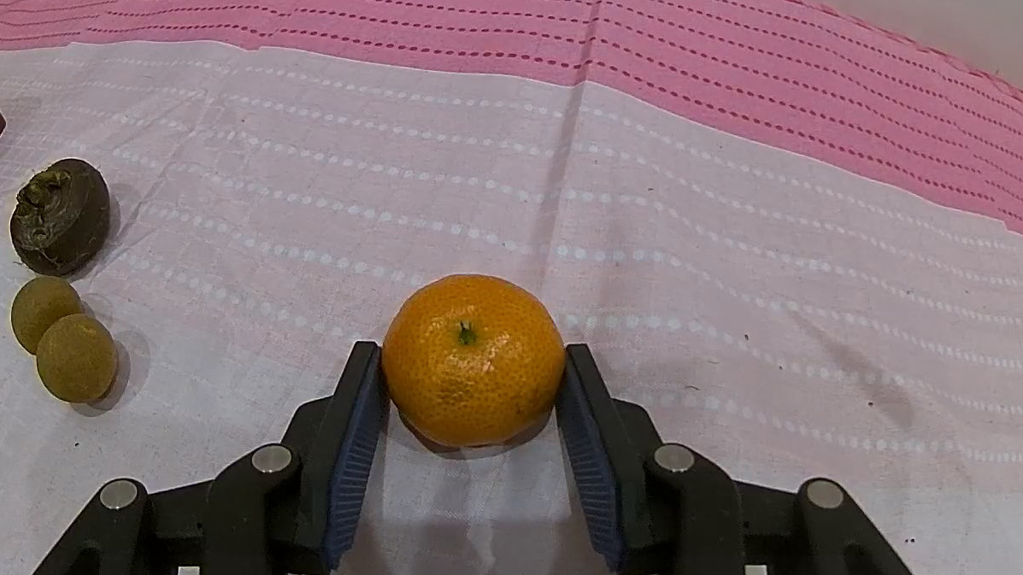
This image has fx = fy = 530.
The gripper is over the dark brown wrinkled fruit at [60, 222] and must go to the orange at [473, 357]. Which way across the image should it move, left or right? right
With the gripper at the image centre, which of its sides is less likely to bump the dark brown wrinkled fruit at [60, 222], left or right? right
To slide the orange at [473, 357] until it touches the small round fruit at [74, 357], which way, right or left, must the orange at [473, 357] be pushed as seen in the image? left
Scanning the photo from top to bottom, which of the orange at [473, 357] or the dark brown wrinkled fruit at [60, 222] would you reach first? the dark brown wrinkled fruit
